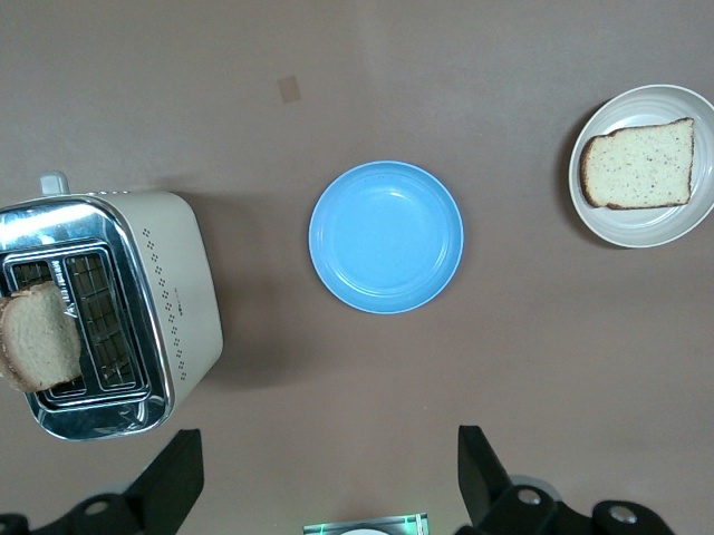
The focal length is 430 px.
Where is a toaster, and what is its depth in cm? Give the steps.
Location: (123, 253)
Endpoints: (84, 194), (142, 430)
Apparent span = √((142 − 84)² + (430 − 194)²) = 243 px
Physical span ≈ 24.3 cm
Depth = focal length × physical span / apparent span = 430 × 24.3 / 243 = 43.0 cm
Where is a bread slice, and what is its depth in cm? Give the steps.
Location: (638, 166)
Endpoints: (581, 167), (692, 161)
Apparent span = √((692 − 581)² + (167 − 161)²) = 111 px
Physical span ≈ 13.6 cm
Depth = focal length × physical span / apparent span = 430 × 13.6 / 111 = 52.7 cm
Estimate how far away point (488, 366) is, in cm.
61.8
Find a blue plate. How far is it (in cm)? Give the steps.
Location: (385, 225)
Endpoints: (309, 237), (462, 237)
Apparent span = 462 − 309 = 153 px
Physical span ≈ 19.9 cm
Depth = focal length × physical span / apparent span = 430 × 19.9 / 153 = 55.9 cm
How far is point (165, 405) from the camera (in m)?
0.441
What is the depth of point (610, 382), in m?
0.621
